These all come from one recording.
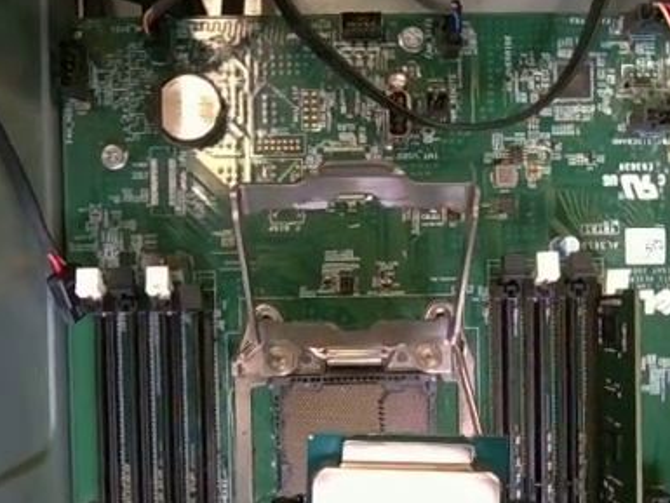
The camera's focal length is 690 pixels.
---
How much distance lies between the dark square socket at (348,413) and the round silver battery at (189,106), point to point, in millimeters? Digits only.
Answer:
107
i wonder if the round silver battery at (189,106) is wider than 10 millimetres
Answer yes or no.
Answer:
yes
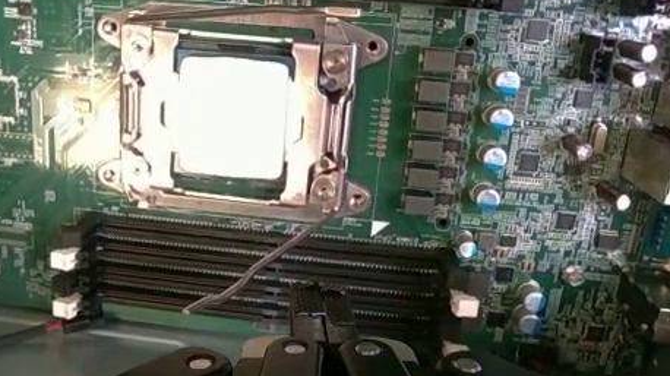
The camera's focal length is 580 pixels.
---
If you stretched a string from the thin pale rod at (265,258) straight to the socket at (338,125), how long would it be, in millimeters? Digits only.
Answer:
52
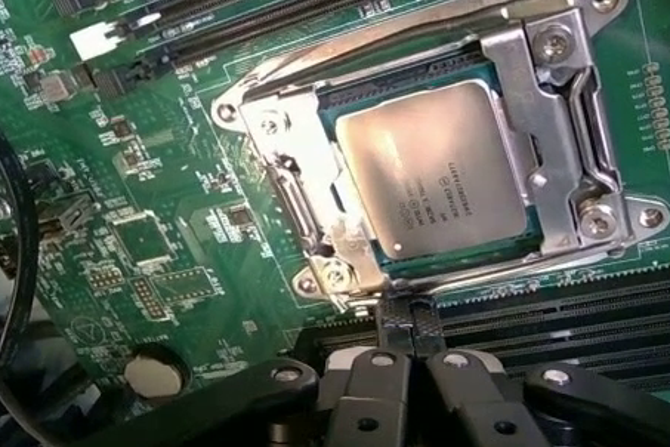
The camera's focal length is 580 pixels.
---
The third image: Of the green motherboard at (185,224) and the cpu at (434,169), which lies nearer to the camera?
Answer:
cpu
